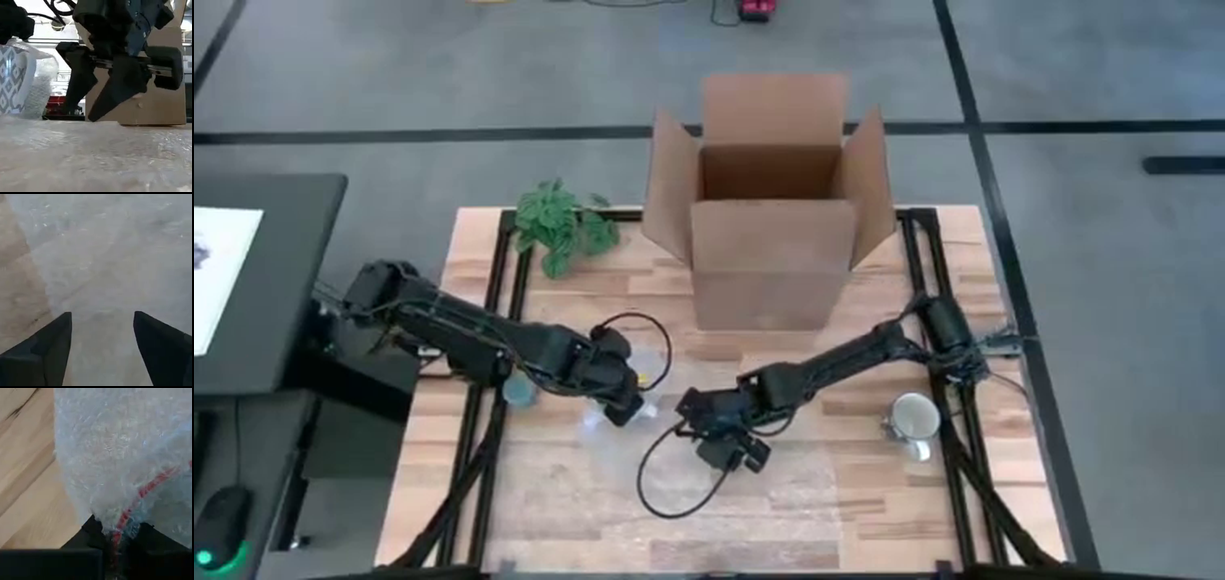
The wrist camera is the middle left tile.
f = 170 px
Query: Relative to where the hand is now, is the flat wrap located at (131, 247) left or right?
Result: right
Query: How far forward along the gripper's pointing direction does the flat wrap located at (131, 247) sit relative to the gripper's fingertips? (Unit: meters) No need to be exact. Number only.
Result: 0.07
